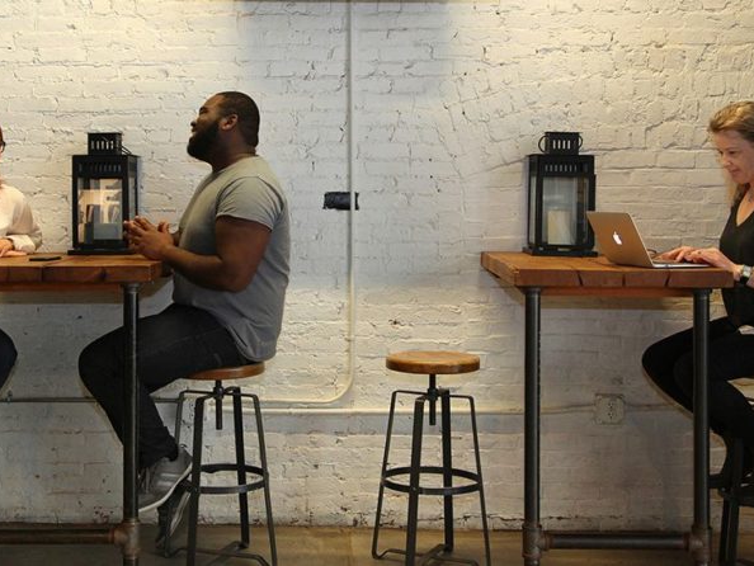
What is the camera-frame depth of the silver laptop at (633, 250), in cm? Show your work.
Opposite edges: (586, 213), (708, 266)
Physical size across the line of sight ≈ 43.0 cm
Size in the image = √((708 - 586)² + (266 - 213)²) = 133 px
Focal length ≈ 1100 px
Distance from the camera = focal length × physical size / size in the image = 1100 × 43.0 / 133 = 355.6 cm
